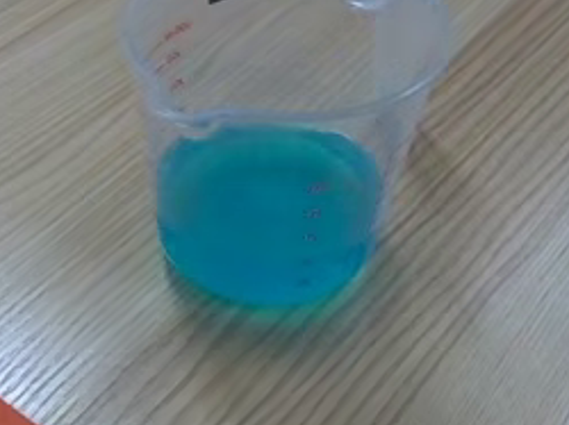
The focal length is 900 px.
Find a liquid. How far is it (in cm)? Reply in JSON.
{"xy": [265, 210], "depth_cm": 25.9}
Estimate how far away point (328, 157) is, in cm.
24.1
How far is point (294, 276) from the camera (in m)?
0.279
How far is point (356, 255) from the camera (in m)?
0.284
